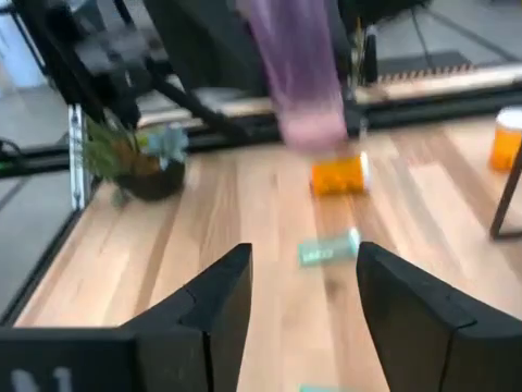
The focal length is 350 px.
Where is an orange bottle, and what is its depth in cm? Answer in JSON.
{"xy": [339, 173], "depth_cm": 43.5}
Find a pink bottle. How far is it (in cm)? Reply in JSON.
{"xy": [288, 23], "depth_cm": 9.0}
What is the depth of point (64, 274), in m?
0.402
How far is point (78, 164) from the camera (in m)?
0.511
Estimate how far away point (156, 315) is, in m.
0.063
